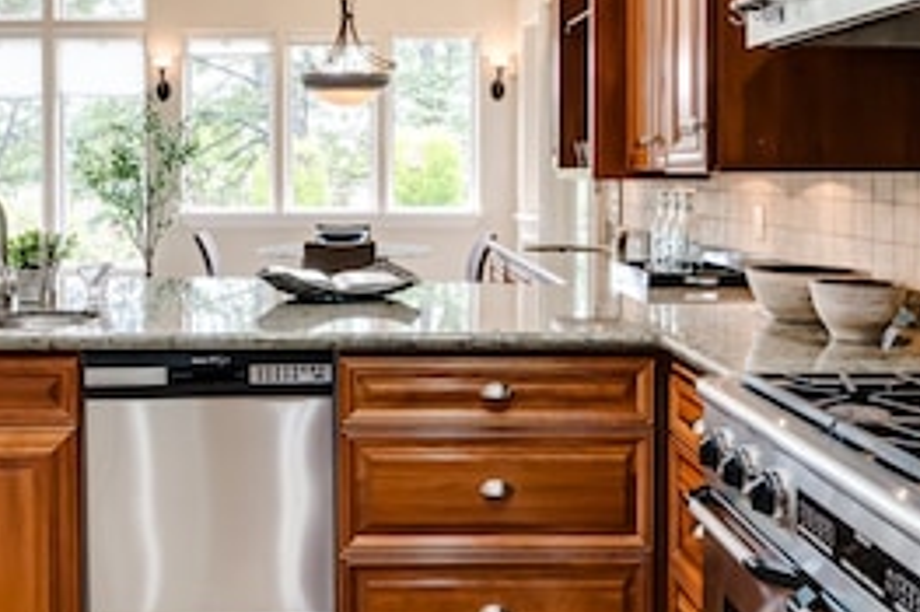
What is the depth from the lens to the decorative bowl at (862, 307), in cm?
238.9
